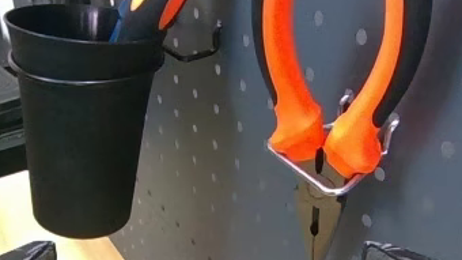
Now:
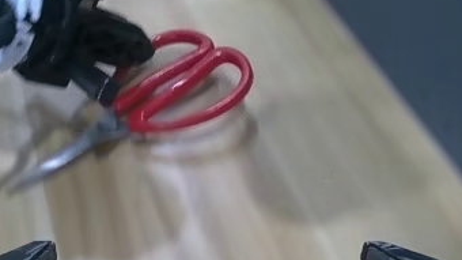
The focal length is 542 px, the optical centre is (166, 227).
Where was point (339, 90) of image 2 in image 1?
out of view
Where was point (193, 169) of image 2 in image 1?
out of view
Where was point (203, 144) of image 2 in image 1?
out of view
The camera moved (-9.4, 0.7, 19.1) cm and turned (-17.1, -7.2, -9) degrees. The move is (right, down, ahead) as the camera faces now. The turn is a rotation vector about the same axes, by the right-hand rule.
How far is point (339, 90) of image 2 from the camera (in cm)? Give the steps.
Match in image 1: out of view, so can't triangulate
Depth by eye: about 36.1 cm
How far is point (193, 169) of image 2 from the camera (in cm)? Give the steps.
Match in image 1: out of view, so can't triangulate
Depth by eye: about 32.1 cm
